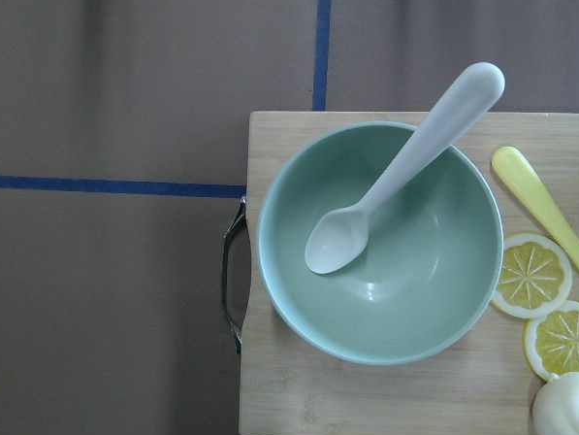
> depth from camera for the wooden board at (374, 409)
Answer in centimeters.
32.1
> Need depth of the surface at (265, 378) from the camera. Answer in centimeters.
32.8
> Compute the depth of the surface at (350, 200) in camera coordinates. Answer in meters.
0.300
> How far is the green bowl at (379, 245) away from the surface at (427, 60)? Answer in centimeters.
14.6
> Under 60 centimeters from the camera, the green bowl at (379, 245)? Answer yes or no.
Yes
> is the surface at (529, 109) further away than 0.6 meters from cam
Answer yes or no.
No
